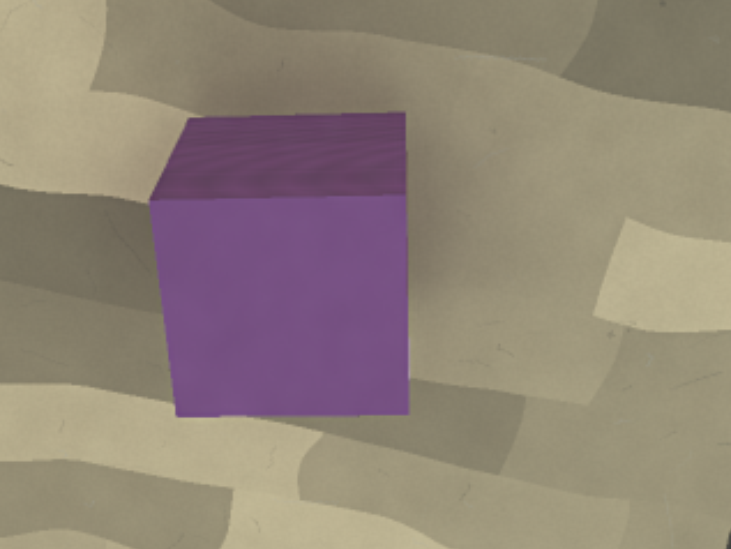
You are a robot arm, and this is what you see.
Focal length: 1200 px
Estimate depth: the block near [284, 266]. 197mm
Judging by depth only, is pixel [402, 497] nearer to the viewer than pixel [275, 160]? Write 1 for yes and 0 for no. 0
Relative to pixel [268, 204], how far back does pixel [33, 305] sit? 56mm
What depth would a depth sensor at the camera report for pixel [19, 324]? 251mm
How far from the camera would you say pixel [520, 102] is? 227mm
